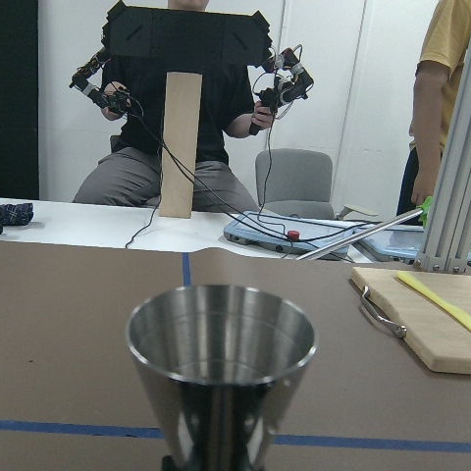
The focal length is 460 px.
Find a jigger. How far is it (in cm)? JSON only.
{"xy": [195, 336], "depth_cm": 22.6}
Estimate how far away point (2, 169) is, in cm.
238.0
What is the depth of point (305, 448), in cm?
32.8
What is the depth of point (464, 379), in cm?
42.6
